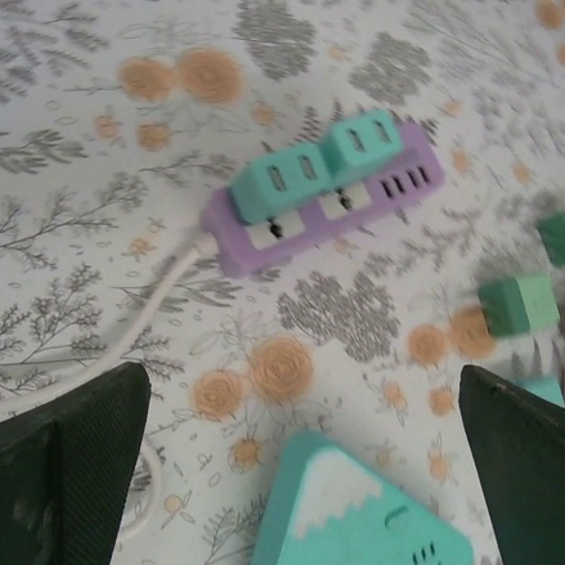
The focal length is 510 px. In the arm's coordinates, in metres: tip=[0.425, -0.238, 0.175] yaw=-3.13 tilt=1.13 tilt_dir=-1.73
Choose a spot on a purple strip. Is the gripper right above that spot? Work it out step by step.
Purple strip: pixel (421, 174)
Going straight down, the gripper lands at: (213, 399)
Offset right in the picture: about 0.127 m
Offset up in the picture: about 0.150 m
Picture right, in the arm's axes = (cos(yaw), sin(yaw)) = (cos(-3.13), sin(-3.13)) = (-1.000, -0.012)
Picture up, in the arm's axes = (-sin(yaw), cos(yaw)) = (0.012, -1.000)
Move = offset right * picture right + offset up * picture up = 0.127 * (-1.000, -0.012) + 0.150 * (0.012, -1.000) = (-0.125, -0.152) m
Target = tip + move = (0.425, -0.238) + (-0.125, -0.152) = (0.300, -0.390) m
Distance to move = sqrt((-0.125)^2 + (-0.152)^2) = 0.197 m
Lined up (within 0.02 m)? 0.197 >= 0.02, so no
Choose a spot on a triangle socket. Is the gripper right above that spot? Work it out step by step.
Triangle socket: pixel (341, 542)
Going straight down, the gripper lands at: (213, 399)
Offset right in the picture: about 0.065 m
Offset up in the picture: about -0.076 m
Picture right, in the arm's axes = (cos(yaw), sin(yaw)) = (cos(-3.13), sin(-3.13)) = (-1.000, -0.012)
Picture up, in the arm's axes = (-sin(yaw), cos(yaw)) = (0.012, -1.000)
Move = offset right * picture right + offset up * picture up = 0.065 * (-1.000, -0.012) + (-0.076) * (0.012, -1.000) = (-0.066, 0.075) m
Target = tip + move = (0.425, -0.238) + (-0.066, 0.075) = (0.359, -0.163) m
Distance to move = sqrt((-0.066)^2 + 0.075^2) = 0.100 m
Lined up (within 0.02 m)? 0.100 >= 0.02, so no
